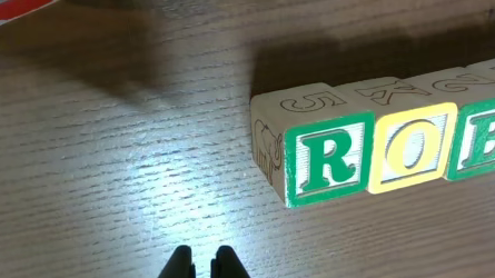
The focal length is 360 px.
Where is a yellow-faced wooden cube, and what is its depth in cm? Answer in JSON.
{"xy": [414, 128], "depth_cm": 11.8}
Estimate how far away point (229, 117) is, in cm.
13.6
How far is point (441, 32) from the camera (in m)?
0.140
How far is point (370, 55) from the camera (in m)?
0.138
